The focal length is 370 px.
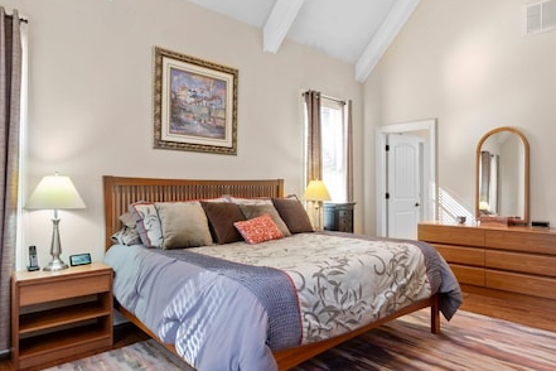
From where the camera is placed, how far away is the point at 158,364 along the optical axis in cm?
261

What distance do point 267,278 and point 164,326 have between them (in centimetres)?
75

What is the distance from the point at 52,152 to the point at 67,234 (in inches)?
26.5

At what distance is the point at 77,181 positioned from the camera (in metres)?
3.29

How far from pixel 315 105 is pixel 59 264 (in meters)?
3.46

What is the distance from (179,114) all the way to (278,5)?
5.83 feet

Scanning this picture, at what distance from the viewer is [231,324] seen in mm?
1765

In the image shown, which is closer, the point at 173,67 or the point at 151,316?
the point at 151,316

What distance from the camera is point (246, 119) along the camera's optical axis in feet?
14.7

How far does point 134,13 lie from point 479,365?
4.06 meters

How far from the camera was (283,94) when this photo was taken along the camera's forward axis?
15.9ft

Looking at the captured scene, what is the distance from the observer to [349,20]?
5.14 metres

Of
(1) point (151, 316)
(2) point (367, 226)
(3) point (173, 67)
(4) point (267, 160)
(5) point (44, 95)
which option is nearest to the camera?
(1) point (151, 316)

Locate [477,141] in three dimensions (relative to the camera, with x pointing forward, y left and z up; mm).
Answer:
(4655, -2579, 561)

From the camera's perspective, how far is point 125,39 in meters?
3.57

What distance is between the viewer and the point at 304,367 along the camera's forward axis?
247cm

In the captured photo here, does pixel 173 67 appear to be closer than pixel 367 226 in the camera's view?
Yes

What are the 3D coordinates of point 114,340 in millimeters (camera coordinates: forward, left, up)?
(3074, 1290, -1230)

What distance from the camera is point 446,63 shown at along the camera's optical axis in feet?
16.2

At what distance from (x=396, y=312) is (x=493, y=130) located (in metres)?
3.05

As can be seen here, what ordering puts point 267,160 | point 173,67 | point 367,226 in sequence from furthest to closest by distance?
1. point 367,226
2. point 267,160
3. point 173,67

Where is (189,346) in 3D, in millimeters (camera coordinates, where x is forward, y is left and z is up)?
(1982, 453, -839)
